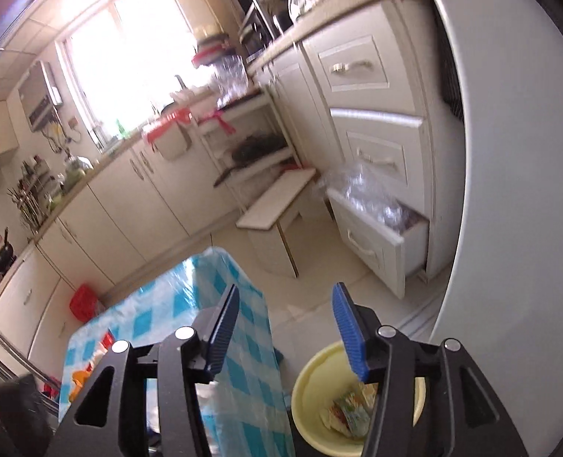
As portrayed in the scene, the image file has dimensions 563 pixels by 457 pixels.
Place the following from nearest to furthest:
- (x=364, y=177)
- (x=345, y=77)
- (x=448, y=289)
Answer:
(x=448, y=289), (x=345, y=77), (x=364, y=177)

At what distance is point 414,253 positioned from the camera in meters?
0.484

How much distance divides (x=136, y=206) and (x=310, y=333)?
1150 millimetres

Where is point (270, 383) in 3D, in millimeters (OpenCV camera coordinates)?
(-24, 317, 389)

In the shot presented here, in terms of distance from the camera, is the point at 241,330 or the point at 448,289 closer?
the point at 448,289

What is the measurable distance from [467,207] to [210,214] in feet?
4.302

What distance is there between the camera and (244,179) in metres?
1.031

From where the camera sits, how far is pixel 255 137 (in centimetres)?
107.1

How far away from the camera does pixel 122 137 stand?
1.344 metres

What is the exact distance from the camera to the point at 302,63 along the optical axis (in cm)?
52.5

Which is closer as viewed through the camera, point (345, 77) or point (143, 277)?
point (345, 77)

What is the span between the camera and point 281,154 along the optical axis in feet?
3.377

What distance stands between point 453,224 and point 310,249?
0.592 metres

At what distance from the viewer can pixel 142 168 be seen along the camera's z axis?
41.52 inches

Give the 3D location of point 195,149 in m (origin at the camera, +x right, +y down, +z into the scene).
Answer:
(-0.458, -0.426, 1.109)

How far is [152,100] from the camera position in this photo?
1.321 meters

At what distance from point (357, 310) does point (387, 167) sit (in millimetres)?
470
